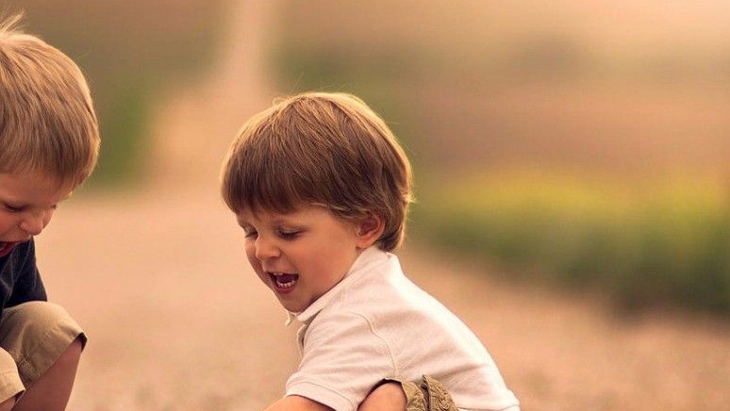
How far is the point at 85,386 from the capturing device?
314 inches

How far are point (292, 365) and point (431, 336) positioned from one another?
16.1ft

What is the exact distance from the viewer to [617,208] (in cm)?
1407

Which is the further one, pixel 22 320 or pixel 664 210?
pixel 664 210

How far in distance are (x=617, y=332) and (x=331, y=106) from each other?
7433 millimetres

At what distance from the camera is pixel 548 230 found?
47.8 ft

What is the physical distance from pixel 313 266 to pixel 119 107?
2296 cm

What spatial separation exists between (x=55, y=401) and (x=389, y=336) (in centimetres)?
96

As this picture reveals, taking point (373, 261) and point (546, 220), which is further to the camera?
point (546, 220)

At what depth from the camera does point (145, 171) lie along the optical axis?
84.0 ft

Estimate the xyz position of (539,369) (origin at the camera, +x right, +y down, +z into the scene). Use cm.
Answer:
(105, 99, 911)

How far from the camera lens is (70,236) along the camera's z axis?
1708 cm

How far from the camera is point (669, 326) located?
11.4 meters

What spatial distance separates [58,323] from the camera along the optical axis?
159 inches

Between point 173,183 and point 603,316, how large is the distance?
1404 centimetres

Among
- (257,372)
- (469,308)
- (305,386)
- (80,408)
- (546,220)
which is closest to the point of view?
(305,386)

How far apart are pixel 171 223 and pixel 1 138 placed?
15.4 meters

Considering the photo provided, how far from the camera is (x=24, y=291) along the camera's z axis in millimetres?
4212

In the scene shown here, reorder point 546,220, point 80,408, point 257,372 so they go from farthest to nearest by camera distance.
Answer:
point 546,220 → point 257,372 → point 80,408

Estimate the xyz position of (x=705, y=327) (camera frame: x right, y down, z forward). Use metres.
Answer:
(2.47, 0.89, 11.20)

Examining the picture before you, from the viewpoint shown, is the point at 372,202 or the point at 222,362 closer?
the point at 372,202

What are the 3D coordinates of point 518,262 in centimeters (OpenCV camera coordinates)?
(151, 57, 1501)

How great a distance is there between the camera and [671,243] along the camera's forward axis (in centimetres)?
1241
